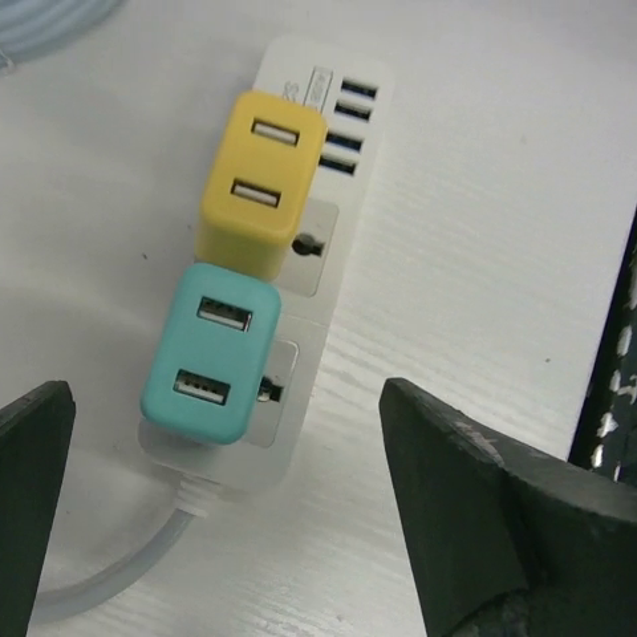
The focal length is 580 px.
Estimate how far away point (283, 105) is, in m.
0.149
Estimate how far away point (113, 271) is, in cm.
21.4
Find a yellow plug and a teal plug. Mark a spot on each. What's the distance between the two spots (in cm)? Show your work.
Yellow plug: pixel (266, 159), depth ≈ 14.5 cm
Teal plug: pixel (207, 365), depth ≈ 13.1 cm
Difference in the image plane ≈ 5.3 cm
Depth difference = 14.5 - 13.1 = 1.4 cm
Total distance = sqrt(difference in the image plane^2 + depth difference^2) = sqrt(5.3^2 + 1.4^2) = 5.5 cm
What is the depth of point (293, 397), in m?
0.178
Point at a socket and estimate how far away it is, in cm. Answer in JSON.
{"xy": [332, 80], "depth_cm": 20.3}
